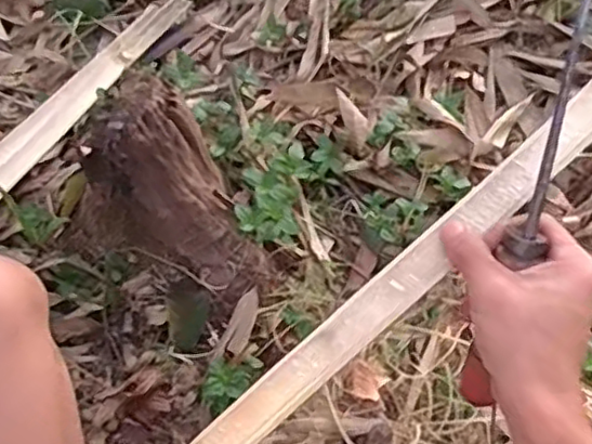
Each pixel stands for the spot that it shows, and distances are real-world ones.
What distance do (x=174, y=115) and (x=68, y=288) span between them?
0.28m

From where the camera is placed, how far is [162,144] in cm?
77.5

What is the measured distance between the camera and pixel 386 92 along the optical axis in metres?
1.07

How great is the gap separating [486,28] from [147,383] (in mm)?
770

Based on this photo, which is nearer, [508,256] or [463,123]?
[508,256]

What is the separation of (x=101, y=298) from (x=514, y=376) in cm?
59.2

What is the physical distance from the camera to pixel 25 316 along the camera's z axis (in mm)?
494

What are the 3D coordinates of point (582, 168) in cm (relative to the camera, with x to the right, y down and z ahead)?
(40.9, -7.6, 101.8)

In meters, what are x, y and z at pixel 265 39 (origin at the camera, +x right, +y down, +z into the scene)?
(-0.051, -0.307, 1.179)

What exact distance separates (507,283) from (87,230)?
65.9cm

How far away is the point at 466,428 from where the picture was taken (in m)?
0.84

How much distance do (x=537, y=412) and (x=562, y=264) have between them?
89mm

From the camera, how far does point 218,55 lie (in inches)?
45.94

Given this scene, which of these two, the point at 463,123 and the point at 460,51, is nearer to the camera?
the point at 463,123

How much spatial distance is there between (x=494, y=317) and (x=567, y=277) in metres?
0.05

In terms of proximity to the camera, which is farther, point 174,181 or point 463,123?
point 463,123

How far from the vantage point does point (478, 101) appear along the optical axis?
108.9 centimetres

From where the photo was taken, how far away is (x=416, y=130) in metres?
1.02

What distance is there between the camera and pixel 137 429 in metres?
0.84

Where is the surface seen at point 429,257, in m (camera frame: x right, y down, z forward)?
(0.088, 0.023, 0.469)

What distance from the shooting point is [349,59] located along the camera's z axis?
3.704ft

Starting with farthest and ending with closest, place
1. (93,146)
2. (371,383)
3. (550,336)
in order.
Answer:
1. (371,383)
2. (93,146)
3. (550,336)

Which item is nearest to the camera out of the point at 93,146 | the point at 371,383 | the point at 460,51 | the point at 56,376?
the point at 56,376
